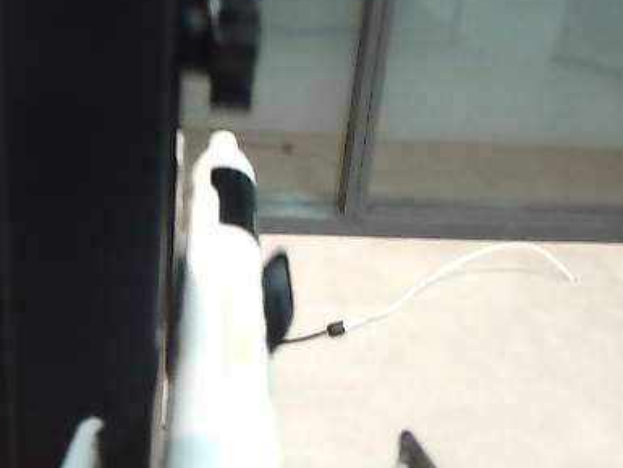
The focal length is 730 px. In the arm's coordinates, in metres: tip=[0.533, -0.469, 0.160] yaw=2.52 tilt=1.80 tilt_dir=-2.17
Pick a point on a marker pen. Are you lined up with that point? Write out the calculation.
Marker pen: pixel (224, 384)
Going straight down, the gripper lands at: (251, 441)
Error right in the image ≈ -0.005 m
Error up in the image ≈ 0.006 m
Image right, in the arm's axes = (cos(yaw), sin(yaw)) = (cos(2.52), sin(2.52)) = (-0.813, 0.582)
Image up, in the arm's axes = (-sin(yaw), cos(yaw)) = (-0.582, -0.813)
Move = error right × image right + error up × image up = -0.005 × (-0.813, 0.582) + 0.006 × (-0.582, -0.813) = (0.001, -0.008) m
New position = tip + move = (0.533, -0.469) + (0.001, -0.008) = (0.534, -0.477) m
Distance to move = √(0.001² + (-0.008)²) = 0.008 m
Lined up (within 0.02 m)? 0.008 < 0.02, so yes
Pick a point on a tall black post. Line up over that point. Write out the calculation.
Tall black post: pixel (38, 140)
Going straight down, the gripper lands at: (251, 441)
Error right in the image ≈ -0.028 m
Error up in the image ≈ 0.002 m
Image right, in the arm's axes = (cos(yaw), sin(yaw)) = (cos(2.52), sin(2.52)) = (-0.813, 0.582)
Image up, in the arm's axes = (-sin(yaw), cos(yaw)) = (-0.582, -0.813)
Move = error right × image right + error up × image up = -0.028 × (-0.813, 0.582) + 0.002 × (-0.582, -0.813) = (0.022, -0.018) m
New position = tip + move = (0.533, -0.469) + (0.022, -0.018) = (0.555, -0.487) m
Distance to move = √(0.022² + (-0.018)²) = 0.028 m
Lined up before the move (within 0.02 m)? 0.028 ≥ 0.02, so no
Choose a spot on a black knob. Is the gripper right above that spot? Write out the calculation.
Black knob: pixel (224, 47)
Going straight down, the gripper lands at: (251, 441)
Error right in the image ≈ -0.010 m
Error up in the image ≈ 0.012 m
Image right, in the arm's axes = (cos(yaw), sin(yaw)) = (cos(2.52), sin(2.52)) = (-0.813, 0.582)
Image up, in the arm's axes = (-sin(yaw), cos(yaw)) = (-0.582, -0.813)
Move = error right × image right + error up × image up = -0.010 × (-0.813, 0.582) + 0.012 × (-0.582, -0.813) = (0.001, -0.016) m
New position = tip + move = (0.533, -0.469) + (0.001, -0.016) = (0.534, -0.485) m
Distance to move = √(0.001² + (-0.016)²) = 0.016 m
Lined up (within 0.02 m)? 0.016 < 0.02, so yes
